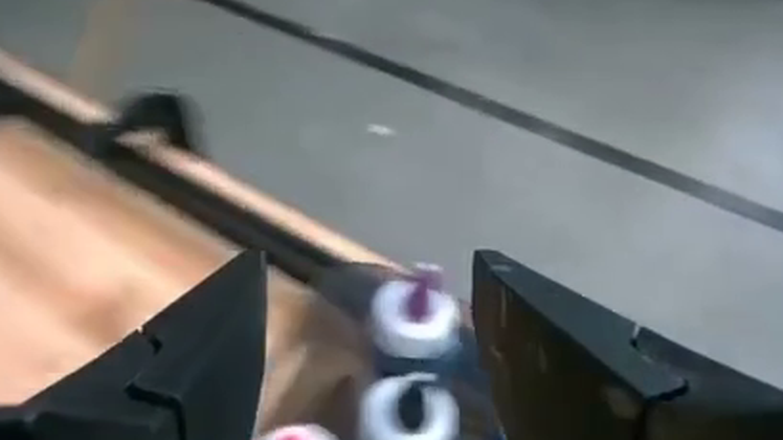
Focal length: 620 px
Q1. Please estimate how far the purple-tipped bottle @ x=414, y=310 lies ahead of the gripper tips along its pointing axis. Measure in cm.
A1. Still 9.9 cm.

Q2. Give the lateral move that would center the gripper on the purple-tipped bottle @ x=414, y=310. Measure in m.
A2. 0.026 m to the right, approximately.

